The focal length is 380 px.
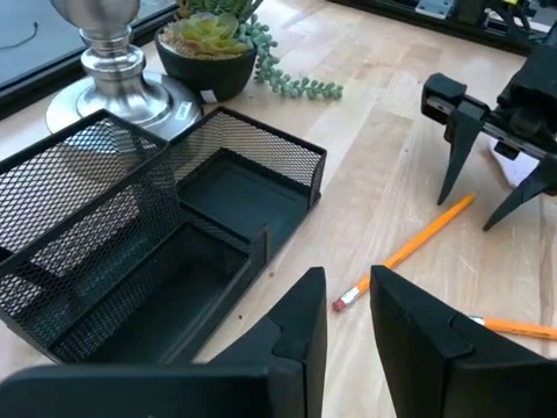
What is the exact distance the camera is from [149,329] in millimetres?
235

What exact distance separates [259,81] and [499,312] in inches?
13.46

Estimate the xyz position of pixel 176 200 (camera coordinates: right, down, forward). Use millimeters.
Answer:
(-61, -5, 235)

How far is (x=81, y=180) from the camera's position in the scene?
0.223m

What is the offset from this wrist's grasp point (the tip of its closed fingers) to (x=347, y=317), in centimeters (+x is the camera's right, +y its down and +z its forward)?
(2.7, 5.3, 14.1)

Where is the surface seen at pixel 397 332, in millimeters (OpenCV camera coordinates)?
(25, 26, 78)

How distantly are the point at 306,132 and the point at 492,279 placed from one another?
0.720 feet

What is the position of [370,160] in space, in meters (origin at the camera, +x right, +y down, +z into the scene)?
(0.090, -0.047, 0.361)

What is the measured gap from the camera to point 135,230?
0.729 feet

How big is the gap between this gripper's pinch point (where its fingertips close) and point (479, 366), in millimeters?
59

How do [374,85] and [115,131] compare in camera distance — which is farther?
[374,85]

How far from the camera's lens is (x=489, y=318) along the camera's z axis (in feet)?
0.817

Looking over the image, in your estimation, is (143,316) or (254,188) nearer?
(143,316)

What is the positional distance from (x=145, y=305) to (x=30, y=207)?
86 mm

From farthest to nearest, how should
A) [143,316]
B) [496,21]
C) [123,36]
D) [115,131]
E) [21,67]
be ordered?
[21,67] → [496,21] → [123,36] → [143,316] → [115,131]

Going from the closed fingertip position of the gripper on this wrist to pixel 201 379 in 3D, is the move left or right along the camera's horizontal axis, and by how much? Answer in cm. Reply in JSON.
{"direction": "left", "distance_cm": 2.6}

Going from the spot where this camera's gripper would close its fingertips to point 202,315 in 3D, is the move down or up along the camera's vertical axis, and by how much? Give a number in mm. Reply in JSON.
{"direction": "down", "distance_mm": 41}

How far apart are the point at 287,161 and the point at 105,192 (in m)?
0.155

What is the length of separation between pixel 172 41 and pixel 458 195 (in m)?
0.307

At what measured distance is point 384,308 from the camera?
3.41 inches

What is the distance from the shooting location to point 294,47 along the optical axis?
515mm

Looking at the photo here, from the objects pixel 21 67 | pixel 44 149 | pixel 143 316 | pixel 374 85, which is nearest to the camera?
pixel 44 149

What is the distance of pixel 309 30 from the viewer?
0.553 metres

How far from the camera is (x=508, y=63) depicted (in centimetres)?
53.0

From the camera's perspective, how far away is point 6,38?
235.6 centimetres

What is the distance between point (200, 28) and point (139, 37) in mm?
174
